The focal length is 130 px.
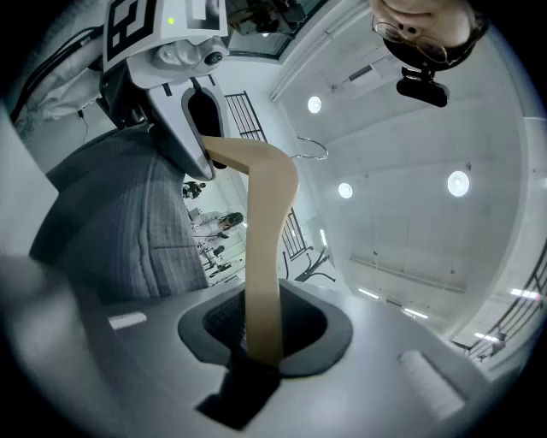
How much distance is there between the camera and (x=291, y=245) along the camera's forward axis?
4.840m

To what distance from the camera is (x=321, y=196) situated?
211.42 inches

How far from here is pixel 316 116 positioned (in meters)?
3.932

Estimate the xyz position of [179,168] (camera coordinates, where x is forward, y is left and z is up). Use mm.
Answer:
(107, 90, 48)

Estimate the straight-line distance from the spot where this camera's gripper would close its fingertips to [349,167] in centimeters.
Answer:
516.1

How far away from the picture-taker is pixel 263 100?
12.980ft

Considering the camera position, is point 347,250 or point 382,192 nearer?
point 382,192

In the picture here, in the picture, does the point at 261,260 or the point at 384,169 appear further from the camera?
the point at 384,169

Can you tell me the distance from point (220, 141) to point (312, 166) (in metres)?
5.749

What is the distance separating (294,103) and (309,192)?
369.5cm

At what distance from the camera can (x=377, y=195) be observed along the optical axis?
3.656 m

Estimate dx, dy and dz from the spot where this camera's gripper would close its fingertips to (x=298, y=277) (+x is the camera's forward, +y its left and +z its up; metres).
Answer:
(0.675, -0.183, -0.337)

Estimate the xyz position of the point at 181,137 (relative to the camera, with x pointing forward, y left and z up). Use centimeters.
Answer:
(8.3, 7.3, 6.5)

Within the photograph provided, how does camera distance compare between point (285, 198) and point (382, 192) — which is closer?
point (285, 198)

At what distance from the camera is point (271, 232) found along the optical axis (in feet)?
0.325

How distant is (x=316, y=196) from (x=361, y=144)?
2.704 metres

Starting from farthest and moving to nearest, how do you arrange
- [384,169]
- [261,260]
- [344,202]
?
[344,202]
[384,169]
[261,260]

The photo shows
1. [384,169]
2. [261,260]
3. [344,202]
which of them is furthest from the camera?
[344,202]

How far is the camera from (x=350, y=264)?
18.197 ft

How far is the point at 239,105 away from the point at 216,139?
534.9 centimetres

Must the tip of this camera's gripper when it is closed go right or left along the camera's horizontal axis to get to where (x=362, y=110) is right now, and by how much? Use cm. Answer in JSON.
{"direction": "right", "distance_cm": 291.1}

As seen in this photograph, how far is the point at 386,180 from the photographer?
324.0cm

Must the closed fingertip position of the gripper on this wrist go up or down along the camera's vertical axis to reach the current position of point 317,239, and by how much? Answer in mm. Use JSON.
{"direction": "down", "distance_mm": 937}

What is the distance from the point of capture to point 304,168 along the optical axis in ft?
16.474

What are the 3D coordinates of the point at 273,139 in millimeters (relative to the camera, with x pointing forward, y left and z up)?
(4401, -91, 2930)

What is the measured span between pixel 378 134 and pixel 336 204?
296.6cm

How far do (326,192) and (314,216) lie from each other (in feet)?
3.753
